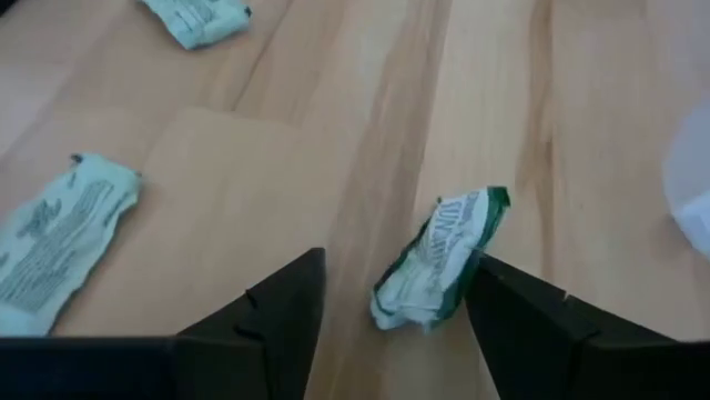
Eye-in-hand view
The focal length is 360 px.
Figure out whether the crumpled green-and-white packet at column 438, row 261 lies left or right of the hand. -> right
